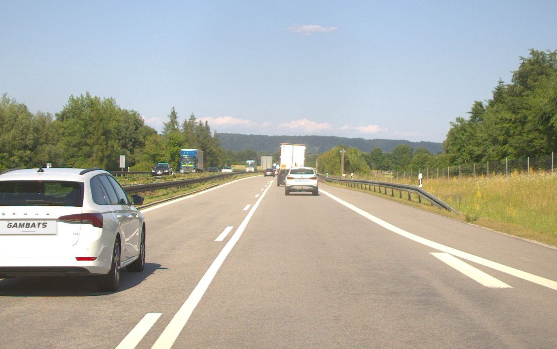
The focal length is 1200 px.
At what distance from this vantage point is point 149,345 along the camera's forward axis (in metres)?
10.1

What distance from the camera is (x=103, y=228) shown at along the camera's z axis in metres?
12.4

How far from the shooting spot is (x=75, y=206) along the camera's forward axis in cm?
1138

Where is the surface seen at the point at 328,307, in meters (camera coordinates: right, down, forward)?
(0.54, 1.42, 12.85)

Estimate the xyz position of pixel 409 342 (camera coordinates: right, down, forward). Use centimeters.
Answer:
(112, 143, 1027)

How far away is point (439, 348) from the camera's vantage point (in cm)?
1004

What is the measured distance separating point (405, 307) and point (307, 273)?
4006mm

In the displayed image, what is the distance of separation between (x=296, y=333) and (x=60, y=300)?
3.75m

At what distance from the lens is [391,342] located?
1031cm

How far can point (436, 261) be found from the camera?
18985mm

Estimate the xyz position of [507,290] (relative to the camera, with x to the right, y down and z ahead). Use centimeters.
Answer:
(285, 142, 1487)

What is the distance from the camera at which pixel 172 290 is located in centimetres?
1444

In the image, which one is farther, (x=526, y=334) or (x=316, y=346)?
(x=526, y=334)

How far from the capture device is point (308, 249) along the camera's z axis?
21641 mm

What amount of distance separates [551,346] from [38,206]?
4.88m

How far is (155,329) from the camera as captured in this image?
36.2 feet

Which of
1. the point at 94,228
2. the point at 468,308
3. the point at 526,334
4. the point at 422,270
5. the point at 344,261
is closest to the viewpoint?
the point at 526,334

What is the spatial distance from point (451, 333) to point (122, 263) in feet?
14.4

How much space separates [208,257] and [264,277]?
3478 millimetres

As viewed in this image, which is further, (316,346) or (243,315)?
(243,315)

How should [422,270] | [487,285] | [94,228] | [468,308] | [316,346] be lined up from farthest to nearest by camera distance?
1. [422,270]
2. [487,285]
3. [468,308]
4. [94,228]
5. [316,346]

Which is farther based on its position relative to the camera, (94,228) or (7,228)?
(94,228)

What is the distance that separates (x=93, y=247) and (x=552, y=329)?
452 centimetres
